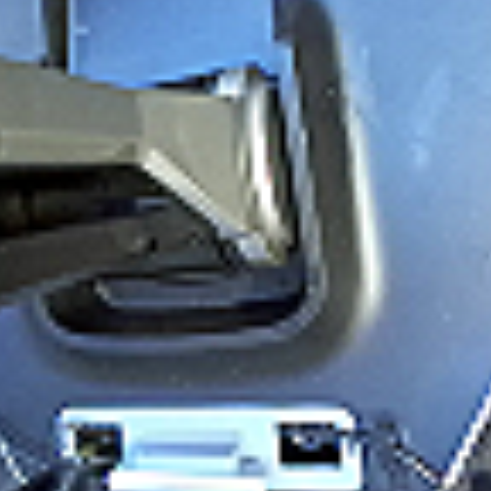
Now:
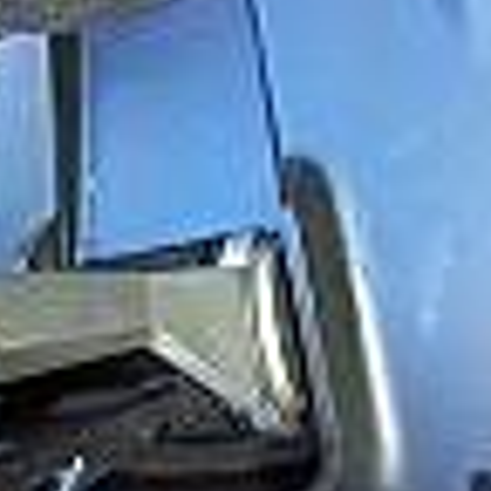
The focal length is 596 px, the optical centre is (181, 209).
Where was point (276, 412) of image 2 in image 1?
[262, 240]
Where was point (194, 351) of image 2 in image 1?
[180, 168]
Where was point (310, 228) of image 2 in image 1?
[303, 59]
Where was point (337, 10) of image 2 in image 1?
out of view
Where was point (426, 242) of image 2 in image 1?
[423, 80]
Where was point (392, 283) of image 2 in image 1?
[385, 122]
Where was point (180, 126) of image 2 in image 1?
out of view
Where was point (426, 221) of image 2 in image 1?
[424, 59]
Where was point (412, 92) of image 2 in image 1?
out of view
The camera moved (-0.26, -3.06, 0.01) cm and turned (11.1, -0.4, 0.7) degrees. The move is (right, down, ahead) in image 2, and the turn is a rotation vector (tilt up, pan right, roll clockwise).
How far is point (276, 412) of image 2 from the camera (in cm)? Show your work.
In image 1: (262, 240)
Lens distortion: small
With the camera's turn undone = (262, 240) rotated by (-11.1, 0.4, -0.7) degrees = (270, 357)
Disparity in y = 357 − 412 = -55 px
Pixels from centre = 357 − 209 = 148 px
Depth = (focal length × move down − pixels from centre × move ahead) ÷ disparity = (596 × (-3.06) − 148 × 0.01) ÷ (-55) = (-1823.76 − 1.48) ÷ (-55) = -1825.24 ÷ (-55) = 33.2 cm
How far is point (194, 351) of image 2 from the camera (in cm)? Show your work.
In image 1: (180, 168)
Lens distortion: small
With the camera's turn undone = (180, 168) rotated by (-11.1, 0.4, -0.7) degrees = (184, 284)
Disparity in y = 284 − 351 = -67 px
Pixels from centre = 284 − 209 = 75 px
Depth = (focal length × move down − pixels from centre × move ahead) ÷ disparity = (596 × (-3.06) − 75 × 0.01) ÷ (-67) = (-1823.76 − 0.75) ÷ (-67) = -1824.51 ÷ (-67) = 27.2 cm
